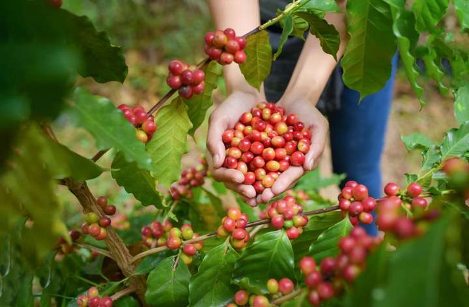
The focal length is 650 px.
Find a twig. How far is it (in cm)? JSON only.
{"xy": [215, 234], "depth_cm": 76.3}
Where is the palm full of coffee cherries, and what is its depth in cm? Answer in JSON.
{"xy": [266, 145], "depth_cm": 91.0}
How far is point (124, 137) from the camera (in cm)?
63.0
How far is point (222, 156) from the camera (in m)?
0.898
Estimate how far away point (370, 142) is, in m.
1.362
